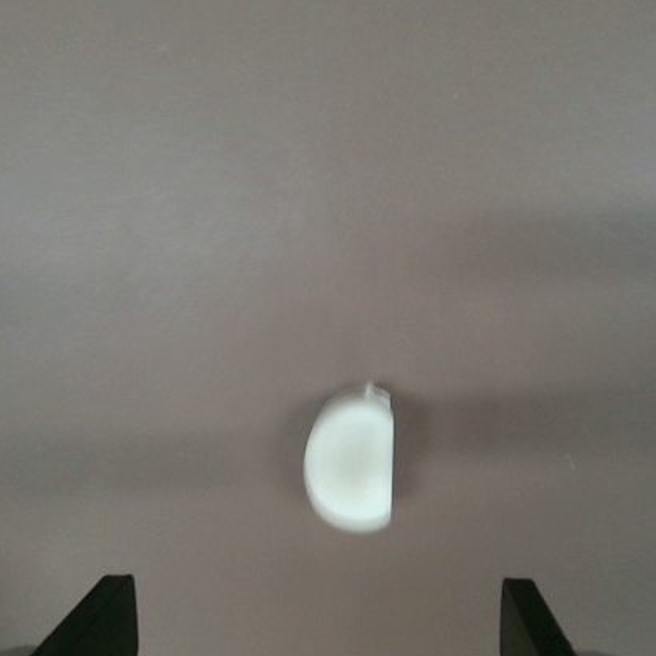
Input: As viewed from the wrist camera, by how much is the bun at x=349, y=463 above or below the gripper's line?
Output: The bun at x=349, y=463 is 1.0 cm up.
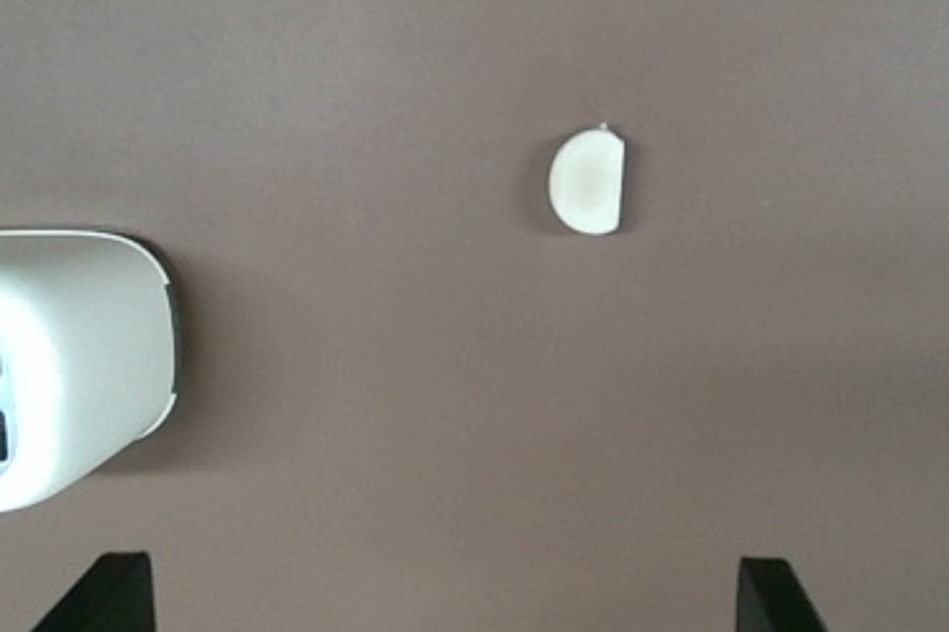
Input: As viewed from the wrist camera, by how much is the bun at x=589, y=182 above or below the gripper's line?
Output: The bun at x=589, y=182 is 5.9 cm up.
